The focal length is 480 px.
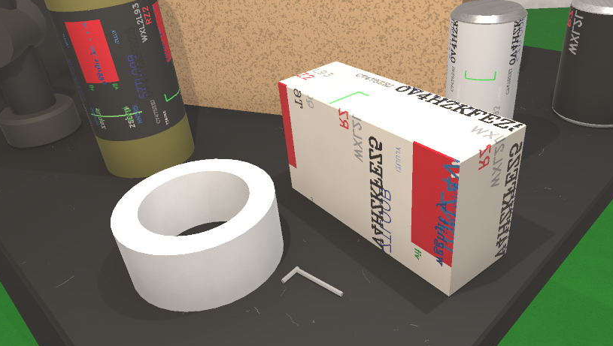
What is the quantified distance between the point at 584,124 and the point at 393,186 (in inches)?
10.45

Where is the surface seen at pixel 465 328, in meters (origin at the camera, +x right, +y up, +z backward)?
(0.091, -0.089, -0.277)

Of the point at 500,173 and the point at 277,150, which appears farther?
the point at 277,150

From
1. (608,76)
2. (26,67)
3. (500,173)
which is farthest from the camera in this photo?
(26,67)

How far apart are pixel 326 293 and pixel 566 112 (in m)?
0.312

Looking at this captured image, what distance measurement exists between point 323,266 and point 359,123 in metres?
0.102

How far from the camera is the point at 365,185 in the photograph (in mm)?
325

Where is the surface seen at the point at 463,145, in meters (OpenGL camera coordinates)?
(0.085, 0.015, -0.260)

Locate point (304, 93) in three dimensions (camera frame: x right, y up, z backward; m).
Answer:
(-0.001, 0.056, -0.342)

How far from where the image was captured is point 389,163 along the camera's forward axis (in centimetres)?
29.4

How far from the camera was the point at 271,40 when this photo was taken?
1.646 ft

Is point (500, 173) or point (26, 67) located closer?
point (500, 173)

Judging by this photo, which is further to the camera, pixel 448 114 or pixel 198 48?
pixel 198 48

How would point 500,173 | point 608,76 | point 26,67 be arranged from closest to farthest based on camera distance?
1. point 500,173
2. point 608,76
3. point 26,67

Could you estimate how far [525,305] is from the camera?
315mm

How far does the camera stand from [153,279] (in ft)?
0.983

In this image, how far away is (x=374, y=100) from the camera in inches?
12.58

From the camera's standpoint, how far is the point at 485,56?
0.344m

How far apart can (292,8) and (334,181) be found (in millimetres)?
206

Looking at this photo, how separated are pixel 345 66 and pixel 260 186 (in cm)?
12.0

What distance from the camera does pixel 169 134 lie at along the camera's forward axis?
0.453 meters

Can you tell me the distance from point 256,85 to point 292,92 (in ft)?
0.638

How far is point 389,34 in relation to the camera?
0.445m
